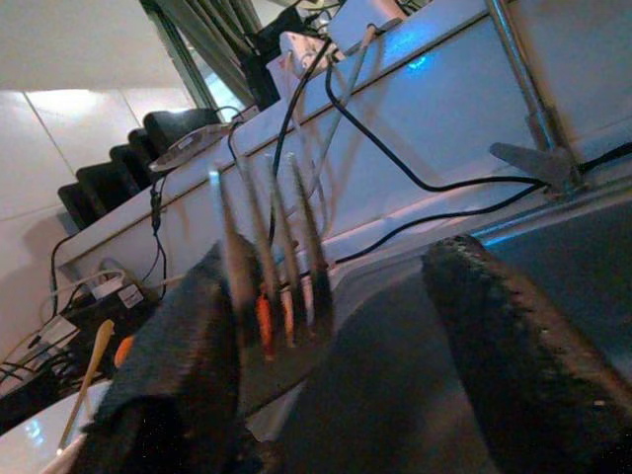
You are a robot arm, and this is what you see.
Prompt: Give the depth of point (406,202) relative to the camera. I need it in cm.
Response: 51.2 cm

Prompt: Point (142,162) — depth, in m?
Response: 0.717 m

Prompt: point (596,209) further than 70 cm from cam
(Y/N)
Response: N

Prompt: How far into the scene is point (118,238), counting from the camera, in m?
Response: 0.747 m

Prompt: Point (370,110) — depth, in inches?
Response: 19.0 in

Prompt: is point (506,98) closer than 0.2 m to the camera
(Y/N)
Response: N

